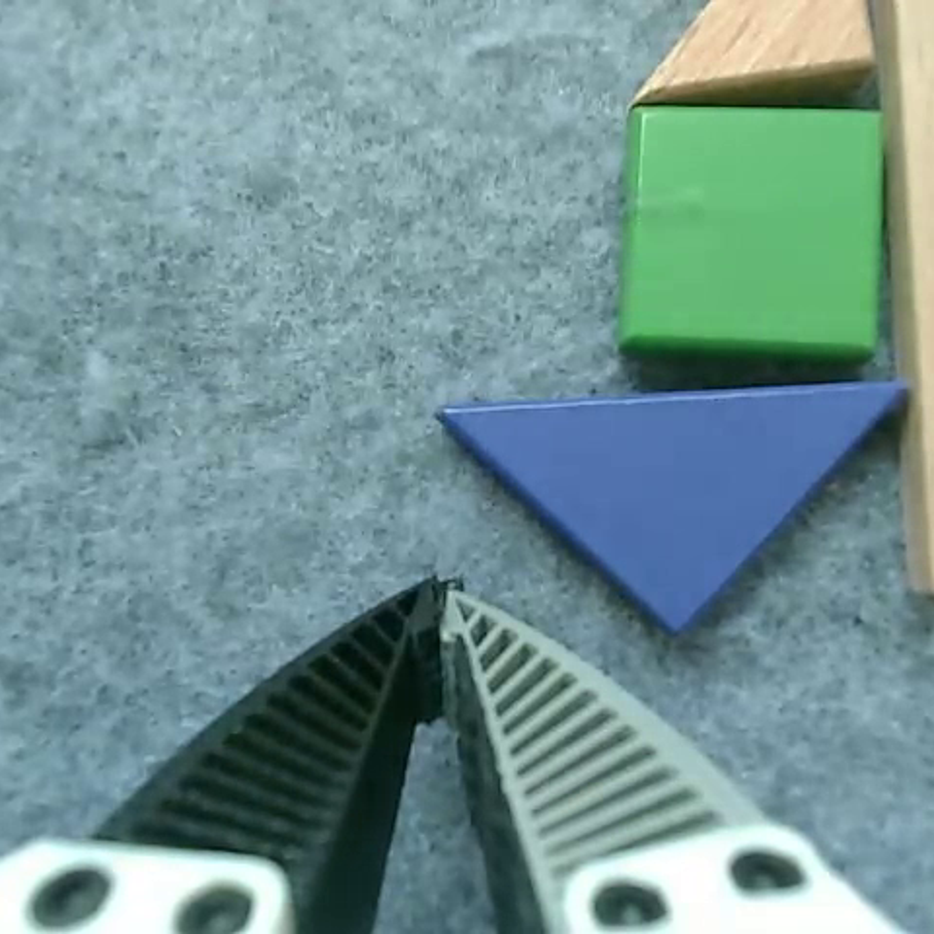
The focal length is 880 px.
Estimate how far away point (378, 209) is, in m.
0.132
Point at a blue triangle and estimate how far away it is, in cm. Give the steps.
Location: (666, 487)
Opposite edges: (671, 393), (685, 628)
Apparent size = sqrt((685 - 671)^2 + (628 - 393)^2) = 235 px
Physical size: about 3.1 cm
Distance from the camera = focal length * physical size / apparent size = 880 * 3.1 / 235 = 11.6 cm
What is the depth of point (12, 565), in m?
0.132
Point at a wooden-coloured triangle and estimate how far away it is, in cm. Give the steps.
Location: (752, 49)
Opposite edges: (670, 52), (872, 52)
Apparent size = 872 - 670 = 202 px
Physical size: about 2.7 cm
Distance from the camera = focal length * physical size / apparent size = 880 * 2.7 / 202 = 11.8 cm
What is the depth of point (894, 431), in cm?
12.2
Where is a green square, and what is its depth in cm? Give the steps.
Location: (752, 203)
Opposite edges: (627, 228), (879, 236)
Apparent size = sqrt((879 - 627)^2 + (236 - 228)^2) = 252 px
Physical size: about 3.3 cm
Distance from the camera = focal length * physical size / apparent size = 880 * 3.3 / 252 = 11.5 cm
